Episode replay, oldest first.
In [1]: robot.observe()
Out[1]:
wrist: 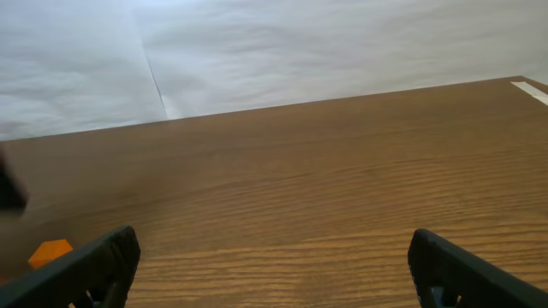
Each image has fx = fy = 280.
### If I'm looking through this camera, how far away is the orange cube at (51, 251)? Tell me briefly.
The orange cube at (51, 251) sits about 0.304 meters away.

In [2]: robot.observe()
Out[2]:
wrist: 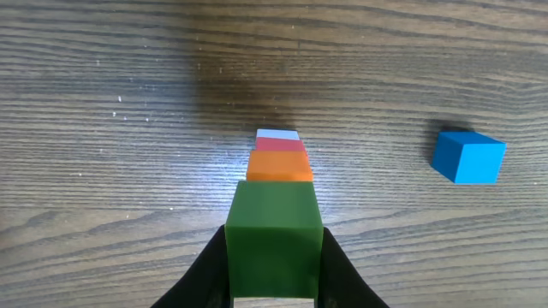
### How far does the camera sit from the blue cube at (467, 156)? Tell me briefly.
Somewhere near 0.164 meters.

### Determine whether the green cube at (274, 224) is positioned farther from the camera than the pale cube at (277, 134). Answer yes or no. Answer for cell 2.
No.

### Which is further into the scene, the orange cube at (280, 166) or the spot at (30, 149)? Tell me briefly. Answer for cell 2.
That would be the spot at (30, 149).

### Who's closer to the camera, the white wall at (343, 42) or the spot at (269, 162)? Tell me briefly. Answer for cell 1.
The spot at (269, 162) is in front.

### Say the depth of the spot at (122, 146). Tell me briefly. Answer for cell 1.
0.557 meters from the camera.

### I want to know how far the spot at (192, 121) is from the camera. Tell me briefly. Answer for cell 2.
Estimated at 0.180 meters.

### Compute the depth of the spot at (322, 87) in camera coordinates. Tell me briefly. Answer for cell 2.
Maybe 0.175 meters.

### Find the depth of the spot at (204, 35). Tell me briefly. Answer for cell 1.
0.546 meters from the camera.

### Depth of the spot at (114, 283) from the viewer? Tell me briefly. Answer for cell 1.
Somewhere near 0.086 meters.

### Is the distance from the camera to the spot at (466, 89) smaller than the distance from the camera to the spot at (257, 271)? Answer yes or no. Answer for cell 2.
No.

